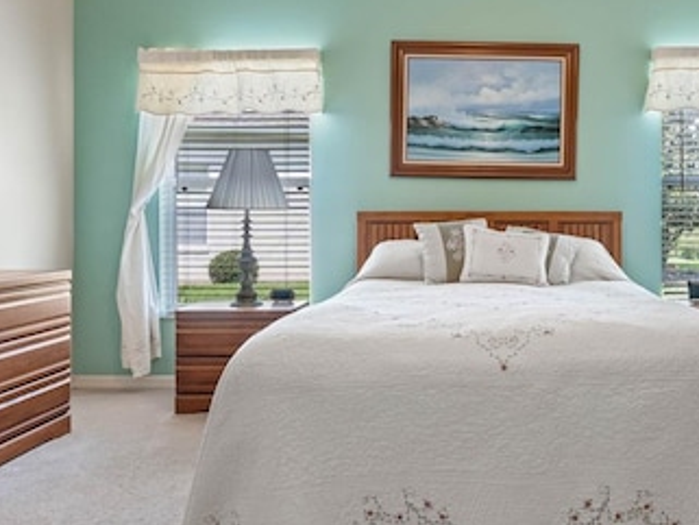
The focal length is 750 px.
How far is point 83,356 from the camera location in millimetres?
5105

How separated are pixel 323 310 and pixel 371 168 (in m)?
2.17

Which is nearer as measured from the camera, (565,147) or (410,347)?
(410,347)

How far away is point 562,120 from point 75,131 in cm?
310

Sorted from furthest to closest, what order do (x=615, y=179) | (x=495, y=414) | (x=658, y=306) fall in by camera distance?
(x=615, y=179) → (x=658, y=306) → (x=495, y=414)

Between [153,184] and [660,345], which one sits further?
[153,184]

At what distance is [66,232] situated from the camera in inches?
198

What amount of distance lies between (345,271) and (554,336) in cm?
272

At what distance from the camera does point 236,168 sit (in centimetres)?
450

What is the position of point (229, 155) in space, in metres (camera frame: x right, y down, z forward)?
(-0.68, -0.63, 4.56)

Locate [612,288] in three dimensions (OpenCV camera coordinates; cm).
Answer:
(128, 13, 349)

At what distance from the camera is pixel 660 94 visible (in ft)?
14.4

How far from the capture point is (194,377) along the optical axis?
4389mm

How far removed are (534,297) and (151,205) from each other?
9.42 feet

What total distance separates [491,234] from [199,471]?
7.30ft

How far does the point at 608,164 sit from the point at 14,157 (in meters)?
3.49

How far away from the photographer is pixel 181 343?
440 centimetres

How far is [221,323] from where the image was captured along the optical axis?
4360mm

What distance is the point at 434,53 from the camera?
4.64m

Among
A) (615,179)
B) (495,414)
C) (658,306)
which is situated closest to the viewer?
(495,414)

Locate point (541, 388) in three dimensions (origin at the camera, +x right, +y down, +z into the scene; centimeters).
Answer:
(54, 36, 204)

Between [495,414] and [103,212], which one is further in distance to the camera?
[103,212]

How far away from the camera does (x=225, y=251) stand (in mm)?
4989
